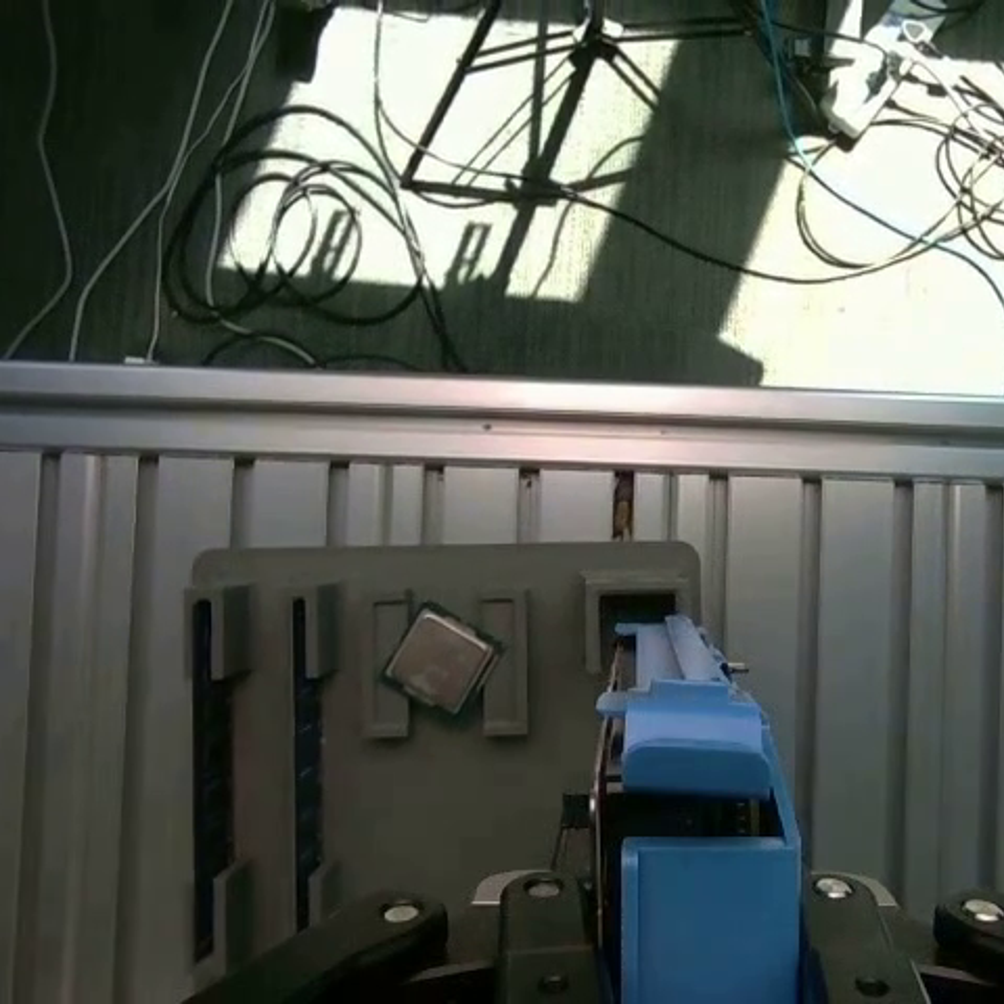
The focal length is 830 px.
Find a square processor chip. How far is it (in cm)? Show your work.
Location: (440, 664)
Endpoints: (404, 637), (478, 685)
Size in pixels = √((478 − 404)² + (685 − 637)²) = 88 px
Actual size ≈ 3.4 cm
Distance from the camera = focal length × actual size / size in pixels = 830 × 3.4 / 88 = 32.1 cm
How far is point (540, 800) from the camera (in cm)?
33.3
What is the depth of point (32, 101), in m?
1.183
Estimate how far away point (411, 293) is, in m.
1.193
